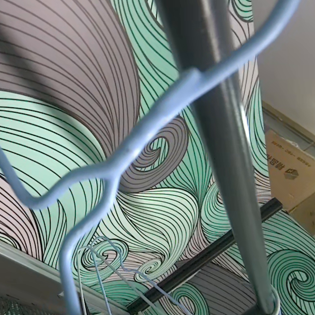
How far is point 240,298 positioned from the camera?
942mm

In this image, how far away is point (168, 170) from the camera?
655 mm

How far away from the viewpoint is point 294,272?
0.944 metres

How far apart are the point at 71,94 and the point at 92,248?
15.15 inches

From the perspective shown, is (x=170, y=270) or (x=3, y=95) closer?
(x=3, y=95)

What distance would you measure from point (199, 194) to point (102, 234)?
0.828 feet

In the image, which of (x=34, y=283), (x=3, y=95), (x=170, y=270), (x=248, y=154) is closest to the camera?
(x=248, y=154)

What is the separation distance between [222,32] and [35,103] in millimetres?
353

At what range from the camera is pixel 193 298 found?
97.2 centimetres

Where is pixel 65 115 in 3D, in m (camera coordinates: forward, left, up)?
(0.431, 0.136, 0.058)

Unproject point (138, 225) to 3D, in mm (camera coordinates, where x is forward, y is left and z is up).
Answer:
(726, 50, -148)

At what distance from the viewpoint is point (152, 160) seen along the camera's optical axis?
0.608 meters

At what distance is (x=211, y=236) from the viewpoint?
3.184 feet

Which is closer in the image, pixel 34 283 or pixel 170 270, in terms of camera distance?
pixel 34 283

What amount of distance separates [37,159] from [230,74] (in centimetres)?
40.7

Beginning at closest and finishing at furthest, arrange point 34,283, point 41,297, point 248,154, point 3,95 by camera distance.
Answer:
point 248,154, point 3,95, point 34,283, point 41,297

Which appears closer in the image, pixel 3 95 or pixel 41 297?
pixel 3 95

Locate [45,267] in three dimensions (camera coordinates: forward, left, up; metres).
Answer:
(0.599, 0.230, -0.214)

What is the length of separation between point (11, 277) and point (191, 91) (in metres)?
0.556

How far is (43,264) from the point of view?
599 millimetres

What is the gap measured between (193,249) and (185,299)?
5.77 inches

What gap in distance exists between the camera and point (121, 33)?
0.409 m

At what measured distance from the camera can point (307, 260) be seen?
951mm
